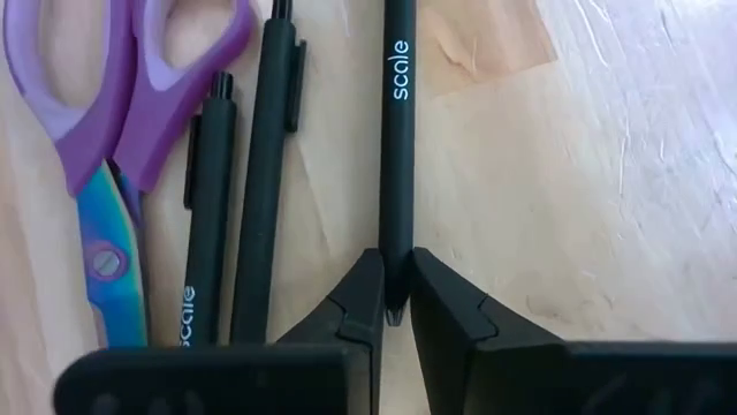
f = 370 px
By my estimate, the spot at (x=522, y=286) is 9.7 cm from the camera.
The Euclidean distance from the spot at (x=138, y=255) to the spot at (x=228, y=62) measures 5.5 cm.
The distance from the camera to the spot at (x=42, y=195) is 10.2 cm.
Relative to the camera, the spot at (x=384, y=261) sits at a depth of 9.5 cm.
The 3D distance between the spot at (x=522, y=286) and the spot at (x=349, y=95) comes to 6.8 cm.
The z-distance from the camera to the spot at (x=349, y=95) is 10.0 cm.
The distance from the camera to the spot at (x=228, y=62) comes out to 10.1 cm.
